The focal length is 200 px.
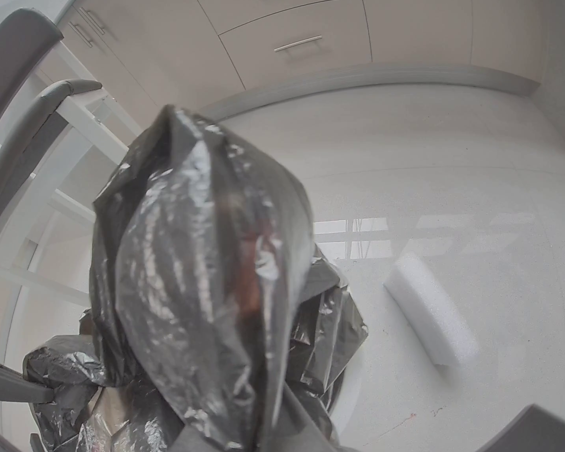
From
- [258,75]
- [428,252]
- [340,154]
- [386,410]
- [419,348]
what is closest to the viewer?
[386,410]

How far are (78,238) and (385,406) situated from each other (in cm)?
141.4

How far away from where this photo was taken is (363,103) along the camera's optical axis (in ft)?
2.10

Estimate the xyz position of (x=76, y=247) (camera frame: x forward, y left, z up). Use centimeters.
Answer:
(73.5, 107.7, -8.3)

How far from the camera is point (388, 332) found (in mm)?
300

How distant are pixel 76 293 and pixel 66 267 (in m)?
0.76

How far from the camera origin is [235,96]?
0.73 metres

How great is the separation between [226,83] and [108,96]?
1.372ft

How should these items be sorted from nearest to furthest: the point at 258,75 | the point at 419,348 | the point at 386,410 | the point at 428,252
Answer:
the point at 386,410 → the point at 419,348 → the point at 428,252 → the point at 258,75

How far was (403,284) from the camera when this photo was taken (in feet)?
0.89

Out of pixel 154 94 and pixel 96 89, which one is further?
pixel 154 94

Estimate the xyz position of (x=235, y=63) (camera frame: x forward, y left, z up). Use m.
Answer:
(0.599, 0.136, 0.568)

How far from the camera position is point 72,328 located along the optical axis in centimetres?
46.3

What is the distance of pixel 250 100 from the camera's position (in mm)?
769

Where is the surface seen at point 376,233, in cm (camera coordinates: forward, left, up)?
(40.1, -18.8, -1.1)

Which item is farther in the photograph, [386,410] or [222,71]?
[222,71]

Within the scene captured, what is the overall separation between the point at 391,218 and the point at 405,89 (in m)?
0.59

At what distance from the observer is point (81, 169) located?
671mm

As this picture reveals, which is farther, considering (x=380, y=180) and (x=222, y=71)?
(x=222, y=71)

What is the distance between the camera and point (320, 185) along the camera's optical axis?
0.50 metres

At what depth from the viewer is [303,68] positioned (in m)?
0.62

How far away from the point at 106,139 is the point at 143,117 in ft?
2.46

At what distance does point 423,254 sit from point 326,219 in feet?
0.67
